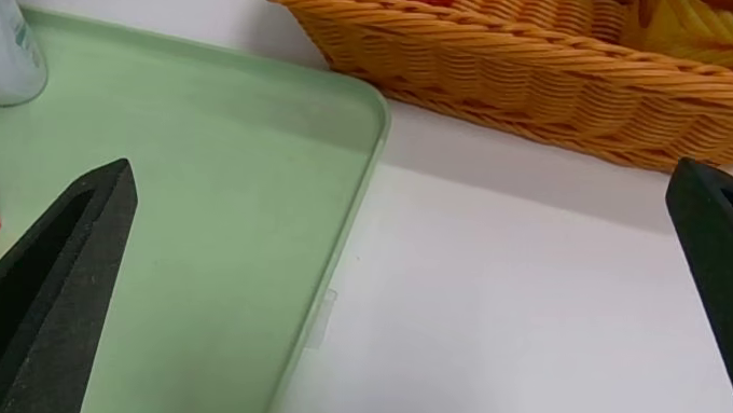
[request] Given 0.2 m, is pixel (279,28) nearer the camera than that? Answer yes or no.
[reply] no
[request] Given pixel (176,385) and pixel (106,106), return the one closer to the camera.
[reply] Pixel (176,385), it seems.
[request] Camera distance of pixel (225,74)?
[reply] Approximately 0.417 m.
[request] Can you measure pixel (176,385) to pixel (545,11)?
[reply] approx 0.312 m
